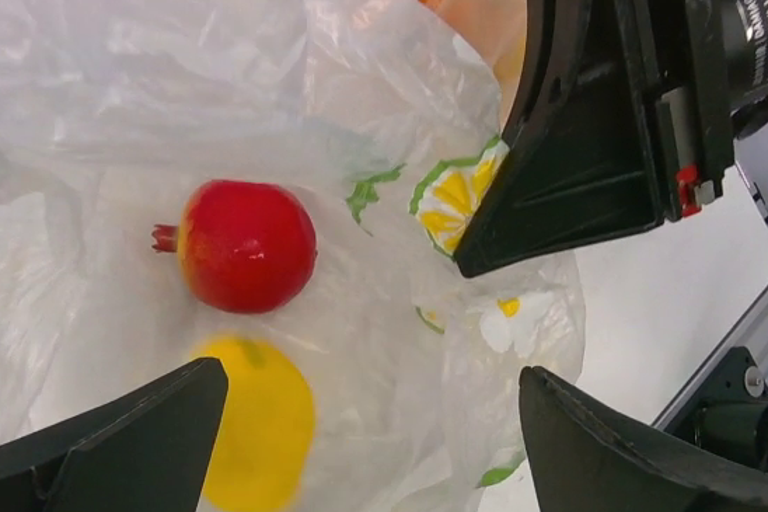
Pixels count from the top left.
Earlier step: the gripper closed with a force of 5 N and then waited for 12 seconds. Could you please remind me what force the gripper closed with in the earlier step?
The gripper closed with a force of 5 N.
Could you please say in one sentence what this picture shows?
A shiny red pomegranate-like fruit and a yellow object lie on a crinkled, translucent plastic bag, with dark gripper parts around them.
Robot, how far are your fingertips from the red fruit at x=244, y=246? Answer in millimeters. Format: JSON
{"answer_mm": 155}
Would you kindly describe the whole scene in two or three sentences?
A crumpled, translucent plastic bag with printed fruit and leaf designs is spread over a white surface. A glossy red pomegranate-like fruit and a blurry yellow object rest on it. Dark gripper parts come in from the lower edge, and a black mechanical part with a small red piece is at the upper right.
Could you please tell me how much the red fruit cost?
Sorry, the photo can't show that.
